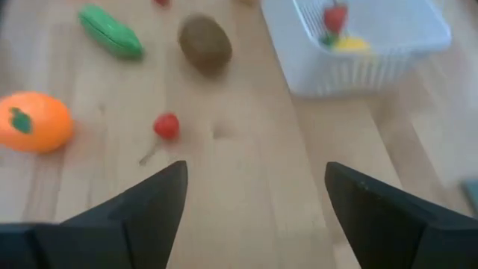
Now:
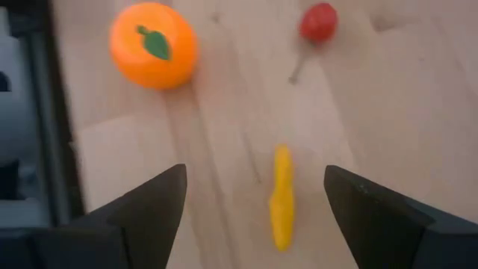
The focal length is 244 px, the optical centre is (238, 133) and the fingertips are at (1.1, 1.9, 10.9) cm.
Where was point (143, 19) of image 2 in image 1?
[19, 104]
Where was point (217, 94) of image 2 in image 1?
[80, 164]
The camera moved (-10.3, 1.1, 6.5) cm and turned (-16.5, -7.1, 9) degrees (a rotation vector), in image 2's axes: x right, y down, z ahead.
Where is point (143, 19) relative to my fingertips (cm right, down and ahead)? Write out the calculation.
Same point in image 1: (19, 104)
Lens distortion: small
With the camera's turn undone = (19, 104) rotated by (16.5, 7.1, -9) degrees = (51, 67)
Parallax in x = 51 - 143 = -92 px
Pixels from centre = 51 - 238 = -187 px
Depth = (focal length * move right - pixels from centre * move ahead) / parallax = (244 * (-10.3) - (-187) * 6.5) / (-92) = (-2513.2 - (-1215.5)) / (-92) = -1297.7 / (-92) = 14.1 cm
Right of the camera = (x - centre x) * depth / focal length = (143 - 238) * 14.1 / 244 = -5.5 cm
Down from the camera = (y - centre y) * depth / focal length = (19 - 133) * 14.1 / 244 = -6.6 cm
Offset = (right, down, depth) - fingertips = (-5.5, -6.6, 14.1) - (1.1, 1.9, 10.9) = (-6.6, -8.5, 3.2) cm
Would closing now pinch that exact spot? no
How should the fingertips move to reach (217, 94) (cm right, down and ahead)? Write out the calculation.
Same point in image 1: (80, 164)
Lens distortion: small
With the camera's turn undone = (80, 164) rotated by (16.5, 7.1, -9) degrees = (122, 114)
Parallax in x = 122 - 217 = -95 px
Pixels from centre = 122 - 238 = -116 px
Depth = (focal length * move right - pixels from centre * move ahead) / parallax = (244 * (-10.3) - (-116) * 6.5) / (-95) = (-2513.2 - (-754)) / (-95) = -1759.2 / (-95) = 18.5 cm
Right of the camera = (x - centre x) * depth / focal length = (217 - 238) * 18.5 / 244 = -1.6 cm
Down from the camera = (y - centre y) * depth / focal length = (94 - 133) * 18.5 / 244 = -3.0 cm
Offset = (right, down, depth) - fingertips = (-1.6, -3.0, 18.5) - (1.1, 1.9, 10.9) = (-2.7, -4.9, 7.6) cm
Would closing now pinch that exact spot? no
